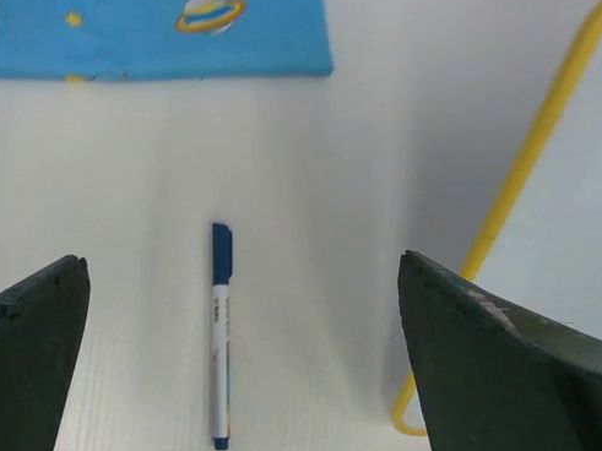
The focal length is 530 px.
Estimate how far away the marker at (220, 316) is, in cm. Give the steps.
True span ≈ 14.0 cm
Edge pixels: (219, 449), (222, 224)
Span in pixels = √((222 - 219)² + (449 - 224)²) = 225 px
Depth = focal length · true span / span in pixels = 530 · 14.0 / 225 = 33.0 cm
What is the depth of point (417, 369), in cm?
13.0
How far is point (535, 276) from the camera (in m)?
0.244
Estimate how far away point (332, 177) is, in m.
0.387
